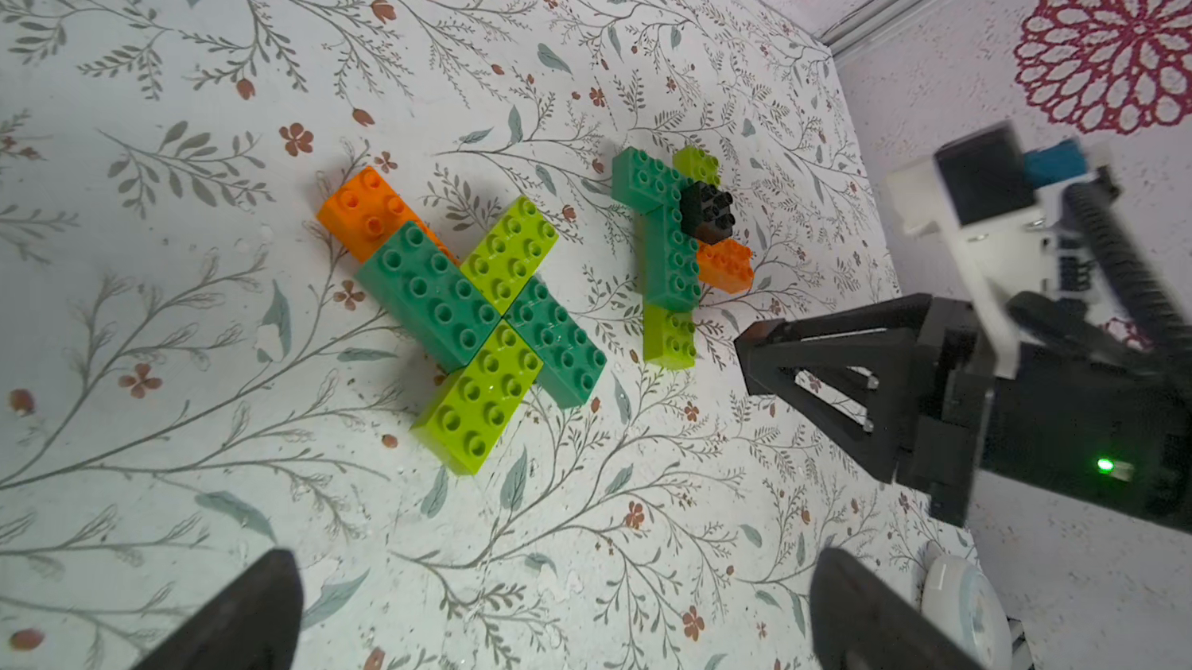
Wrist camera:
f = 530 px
Of the two ends of the x-interval covering the orange brick located at (724, 260) and the lime brick located at (475, 405), which, right or left, is set by the lime brick located at (475, 405)? Answer: Left
Seen from the reverse side of a transparent slide of this photo, which side of the lime brick located at (475, 405) is the orange brick located at (724, 260) on: left or right? Answer: Left
Suppose the picture is drawn on a screen starting at its bottom row. Which shows up first, the lime brick located at (475, 405) or the orange brick located at (724, 260)? Answer: The lime brick
